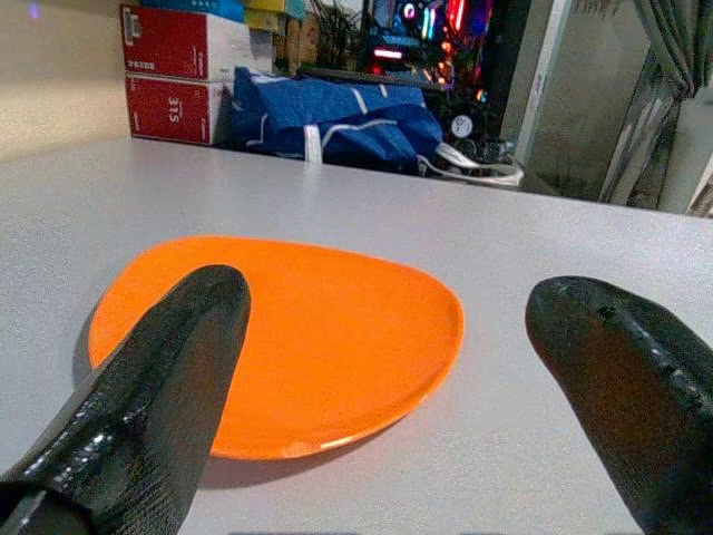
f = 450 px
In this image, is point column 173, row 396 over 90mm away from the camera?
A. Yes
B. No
B

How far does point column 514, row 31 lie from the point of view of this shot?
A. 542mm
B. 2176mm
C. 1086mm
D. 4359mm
C

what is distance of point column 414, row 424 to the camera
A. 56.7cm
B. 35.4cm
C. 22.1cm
C

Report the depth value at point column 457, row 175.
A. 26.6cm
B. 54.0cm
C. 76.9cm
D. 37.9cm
C

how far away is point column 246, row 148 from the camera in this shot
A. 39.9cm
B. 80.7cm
B

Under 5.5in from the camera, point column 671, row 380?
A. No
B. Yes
B

